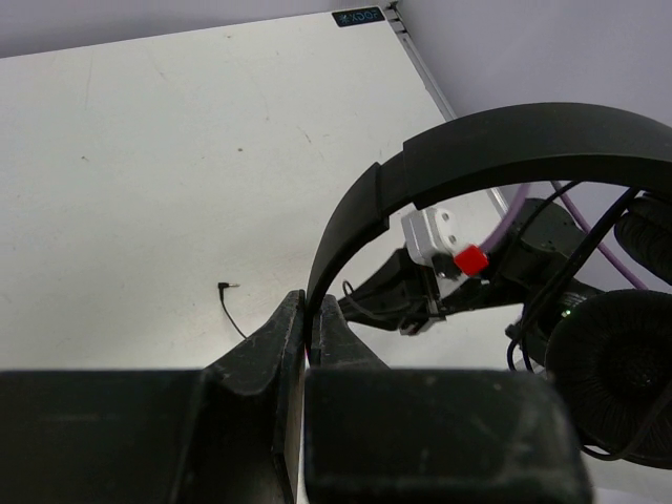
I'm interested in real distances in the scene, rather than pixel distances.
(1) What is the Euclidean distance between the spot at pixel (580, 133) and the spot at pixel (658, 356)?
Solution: 126 mm or so.
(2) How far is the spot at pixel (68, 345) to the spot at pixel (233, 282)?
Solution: Looks like 204 mm.
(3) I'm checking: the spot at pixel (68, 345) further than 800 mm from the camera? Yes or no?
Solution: no
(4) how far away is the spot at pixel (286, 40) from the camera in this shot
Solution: Estimated at 697 mm.
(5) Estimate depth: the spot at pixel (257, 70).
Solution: It's 663 mm away.
